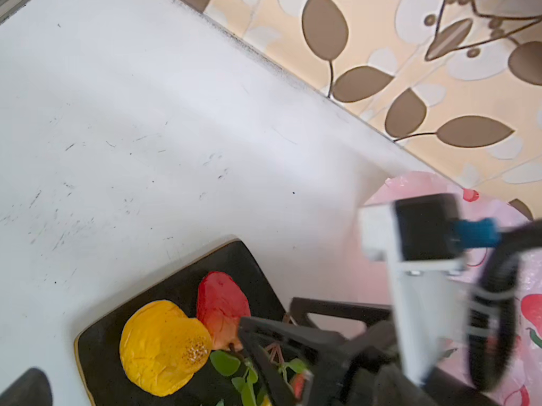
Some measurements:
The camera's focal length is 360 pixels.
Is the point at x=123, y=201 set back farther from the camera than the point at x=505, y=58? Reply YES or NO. NO
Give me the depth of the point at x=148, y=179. ~396mm
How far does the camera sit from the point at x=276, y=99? ~588mm
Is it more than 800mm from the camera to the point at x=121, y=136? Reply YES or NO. NO
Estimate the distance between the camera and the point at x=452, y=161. ~770mm
